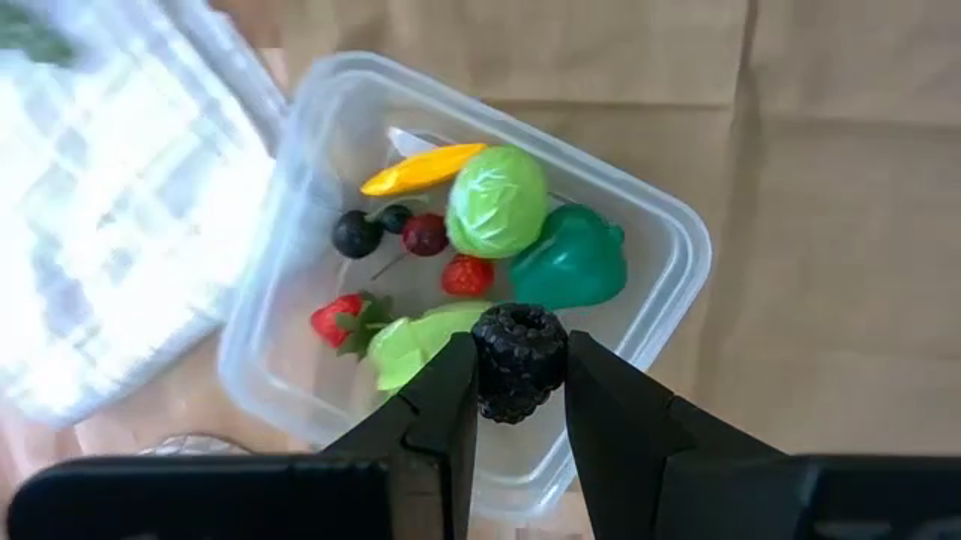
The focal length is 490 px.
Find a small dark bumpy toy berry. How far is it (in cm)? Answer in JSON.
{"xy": [518, 332], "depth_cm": 9.9}
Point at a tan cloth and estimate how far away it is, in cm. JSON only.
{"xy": [769, 104], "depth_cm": 21.7}
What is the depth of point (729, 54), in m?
0.213
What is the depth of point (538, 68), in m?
0.223
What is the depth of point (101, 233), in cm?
25.5
